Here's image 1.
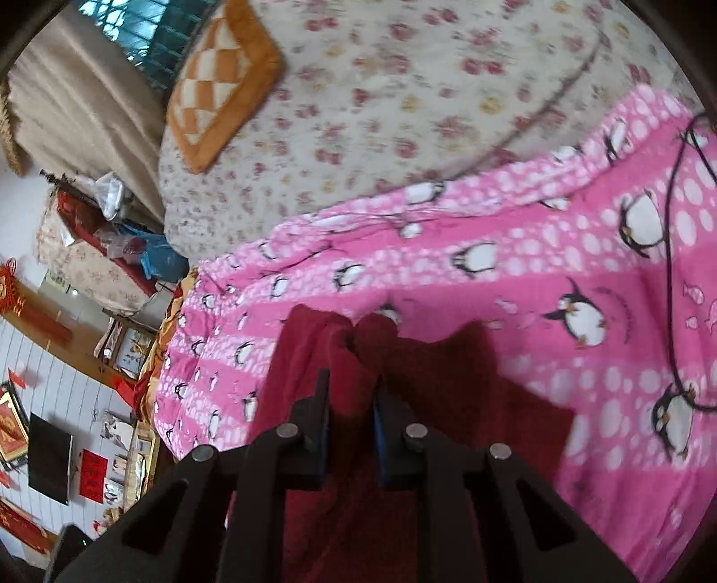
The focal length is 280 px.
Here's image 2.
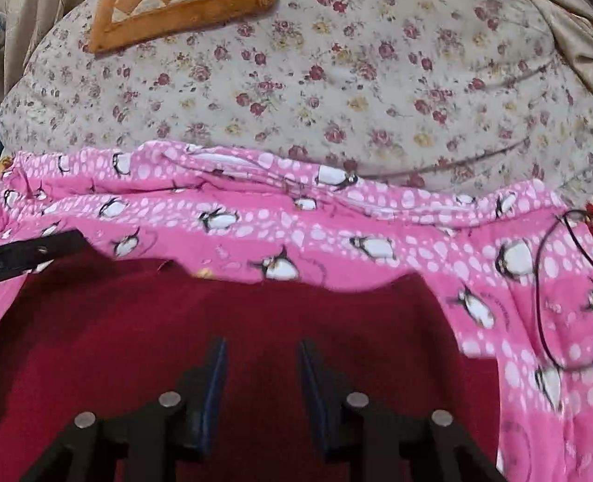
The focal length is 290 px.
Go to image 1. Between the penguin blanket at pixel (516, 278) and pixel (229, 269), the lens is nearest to the penguin blanket at pixel (516, 278).
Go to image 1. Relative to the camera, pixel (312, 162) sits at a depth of 39.1 centimeters.
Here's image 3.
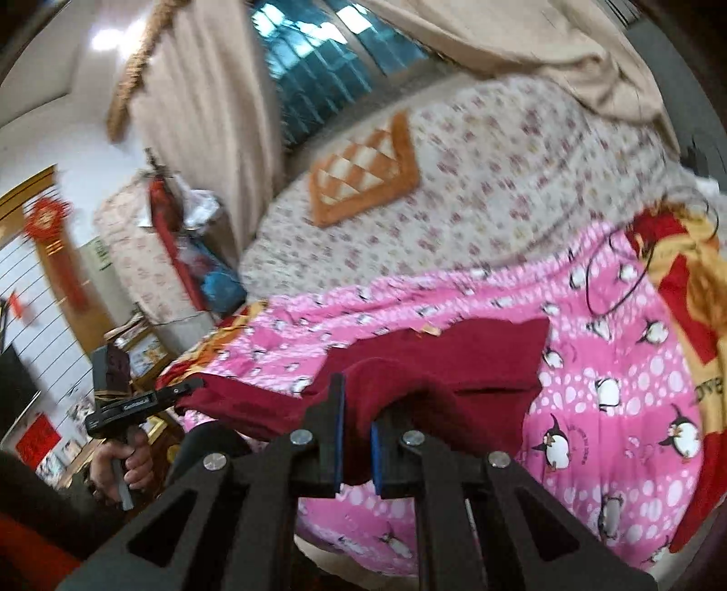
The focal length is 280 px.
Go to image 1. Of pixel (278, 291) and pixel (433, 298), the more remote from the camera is pixel (278, 291).
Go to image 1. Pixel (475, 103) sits 21.1 centimeters from the camera.
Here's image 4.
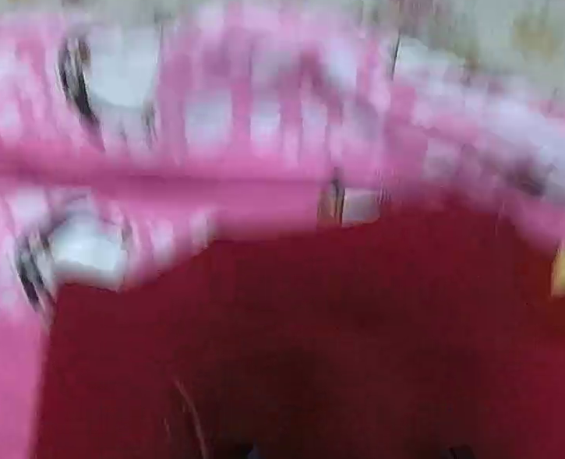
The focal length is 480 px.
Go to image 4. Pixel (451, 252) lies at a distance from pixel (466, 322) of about 3.0 centimeters.
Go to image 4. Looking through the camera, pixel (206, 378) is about 13.2 centimeters away.
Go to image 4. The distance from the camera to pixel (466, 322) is 14.9 centimeters.
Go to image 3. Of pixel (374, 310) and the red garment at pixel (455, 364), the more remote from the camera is pixel (374, 310).
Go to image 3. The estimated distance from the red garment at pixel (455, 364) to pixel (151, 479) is 43.9 centimeters.
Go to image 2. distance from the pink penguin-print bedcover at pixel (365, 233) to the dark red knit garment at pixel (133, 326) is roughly 25.9 centimeters
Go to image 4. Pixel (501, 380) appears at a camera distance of 13.3 centimeters.
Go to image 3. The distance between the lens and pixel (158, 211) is 122.7 centimeters.
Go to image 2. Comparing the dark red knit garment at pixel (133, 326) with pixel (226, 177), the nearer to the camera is the dark red knit garment at pixel (133, 326).
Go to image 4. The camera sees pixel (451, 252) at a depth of 16.9 centimeters.
